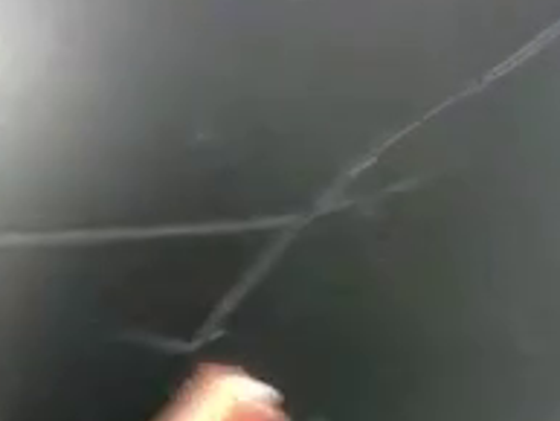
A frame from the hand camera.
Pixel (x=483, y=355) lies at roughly 12.3 centimeters from the camera.
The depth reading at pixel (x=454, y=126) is 12.2 centimeters.
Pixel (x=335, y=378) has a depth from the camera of 12.0 centimeters.
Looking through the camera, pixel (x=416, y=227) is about 12.1 centimeters away.
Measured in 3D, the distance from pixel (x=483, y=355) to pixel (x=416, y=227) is 1.8 centimeters.
